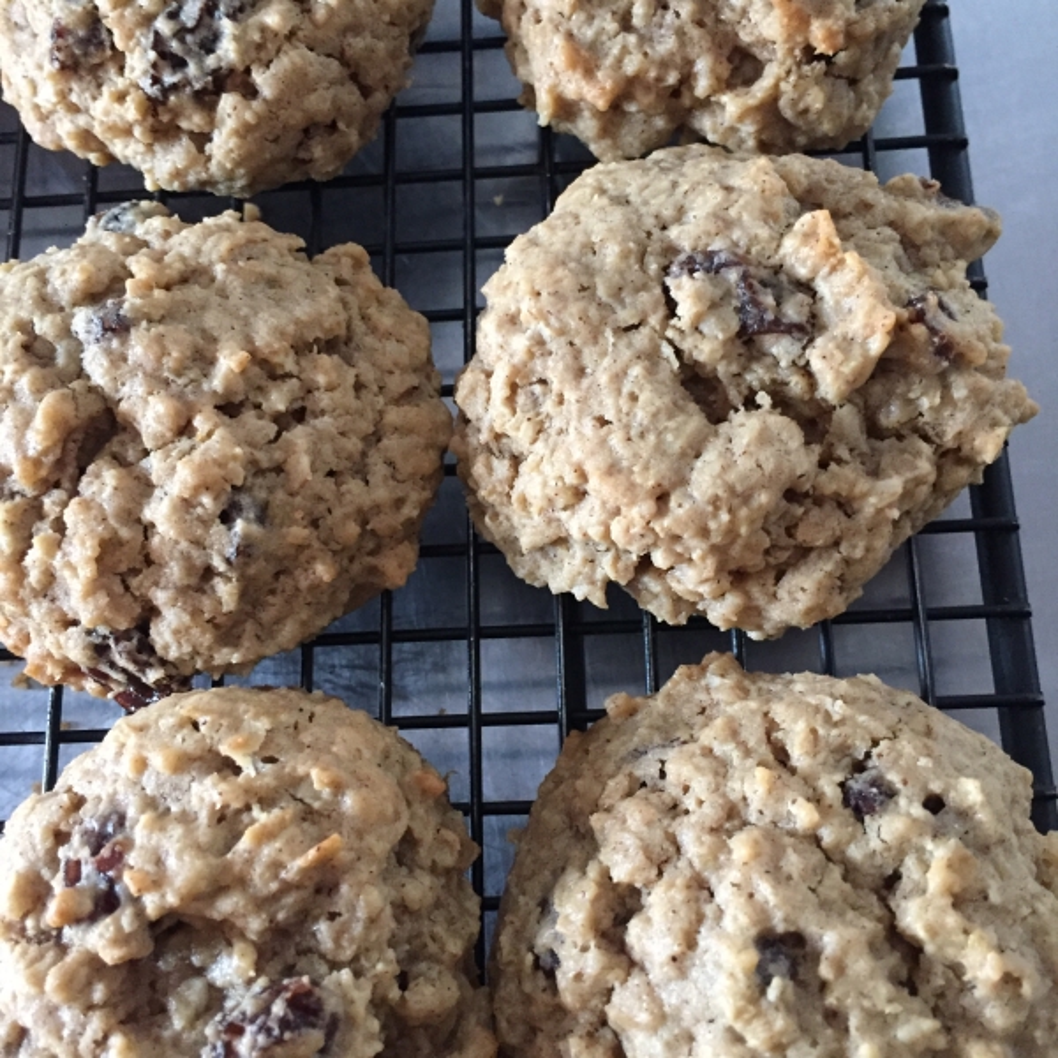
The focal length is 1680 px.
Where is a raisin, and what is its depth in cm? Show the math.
Location: (743, 291)
Edge pixels: (681, 254), (804, 337)
Size in pixels = sqrt((804 - 681)^2 + (337 - 254)^2) = 148 px
Actual size: about 1.7 cm
Depth = focal length * actual size / size in pixels = 1680 * 1.7 / 148 = 19.3 cm
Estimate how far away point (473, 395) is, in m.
0.203
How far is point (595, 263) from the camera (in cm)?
19.7
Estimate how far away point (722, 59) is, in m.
0.209
